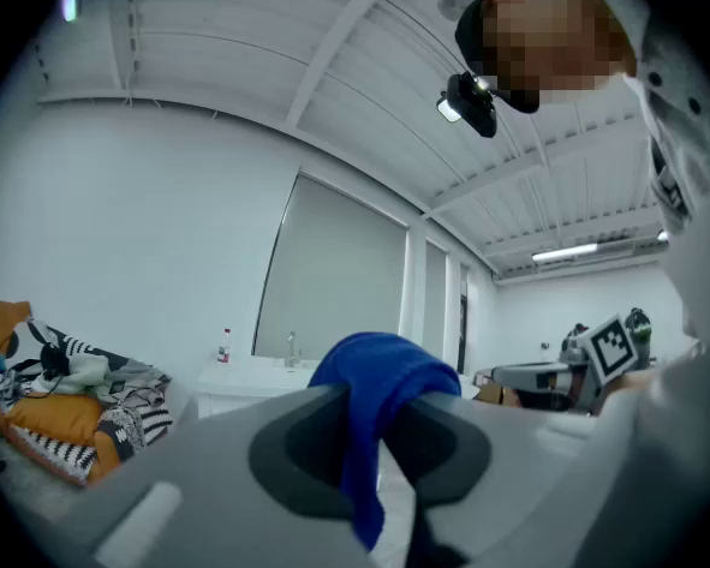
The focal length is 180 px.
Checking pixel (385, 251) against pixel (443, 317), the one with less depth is pixel (385, 251).
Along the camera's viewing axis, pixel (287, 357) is one hundred seventeen centimetres out.
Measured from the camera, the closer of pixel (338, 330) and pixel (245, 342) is pixel (245, 342).
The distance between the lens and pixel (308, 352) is one hundred fifty-one centimetres.
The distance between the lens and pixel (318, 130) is one hundred forty-three centimetres.
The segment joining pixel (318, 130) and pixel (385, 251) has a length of one hundred forty-nine centimetres.
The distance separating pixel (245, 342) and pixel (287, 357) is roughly thirty-one centimetres.
